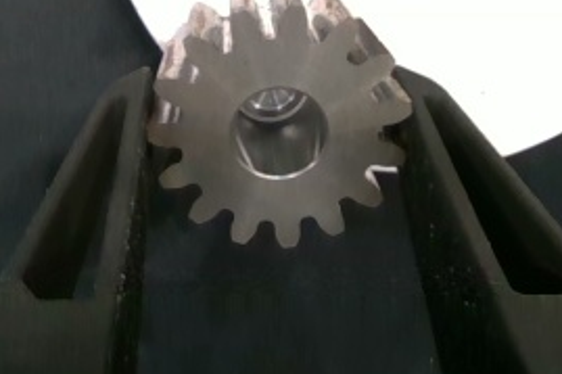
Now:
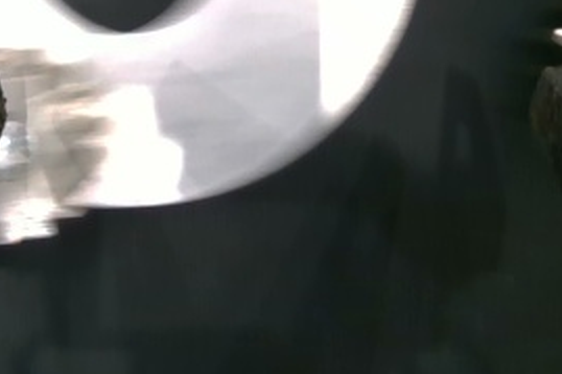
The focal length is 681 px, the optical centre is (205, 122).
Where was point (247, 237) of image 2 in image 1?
hidden
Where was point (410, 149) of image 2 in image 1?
out of view
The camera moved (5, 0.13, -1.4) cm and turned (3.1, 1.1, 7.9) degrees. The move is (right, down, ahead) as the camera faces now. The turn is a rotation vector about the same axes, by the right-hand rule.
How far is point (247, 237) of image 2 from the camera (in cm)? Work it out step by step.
In image 1: hidden, so can't triangulate
Depth by eye ≈ 17.7 cm
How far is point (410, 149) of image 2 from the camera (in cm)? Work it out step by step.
In image 1: out of view, so can't triangulate
Depth by eye ≈ 17.2 cm
